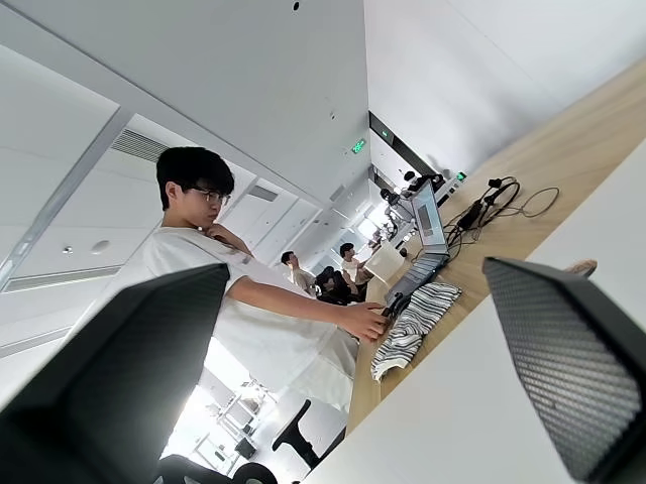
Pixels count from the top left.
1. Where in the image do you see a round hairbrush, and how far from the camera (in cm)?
The camera can't see the round hairbrush from here.
2. Which one's nearer, the shirt at (416,321) or the spot at (456,319)? Answer in a sentence.
Of the two, the shirt at (416,321) and the spot at (456,319), the one nearest the camera is the spot at (456,319).
3. What's the camera depth reading for the spot at (584,211)? Answer in a sentence.
The range from the camera to the spot at (584,211) is 45.2 cm.
